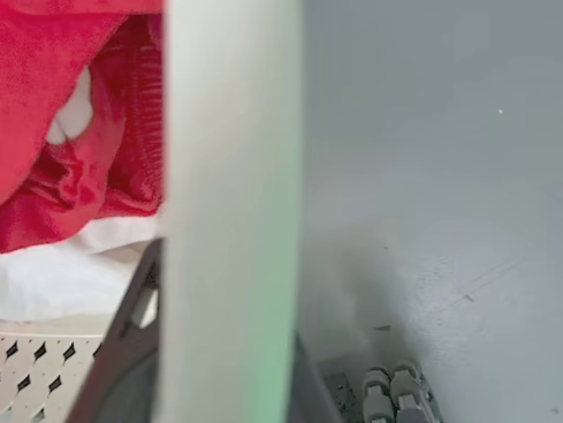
Q1. If I'm looking through this camera, how far away is the point at (527, 384)?
A1. approximately 49.4 centimetres

Q2. Now find how far the point at (473, 155) is from the point at (491, 269).
A2. approximately 9.2 centimetres

Q3. Distance from camera to the point at (369, 362) minus distance to the point at (540, 68): what is it?
A3. approximately 8.2 centimetres

Q4. What's the distance between the point at (369, 362) and the point at (450, 347)?
A4. approximately 6.7 centimetres

Q5. How far away from the viewer does the point at (450, 347) sit?
A5. approximately 49.0 centimetres

Q6. Say how far the point at (540, 68) is from the point at (557, 369).
A6. approximately 23.8 centimetres

